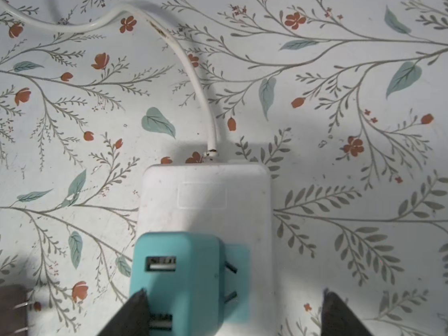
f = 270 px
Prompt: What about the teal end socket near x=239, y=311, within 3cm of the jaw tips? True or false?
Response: false

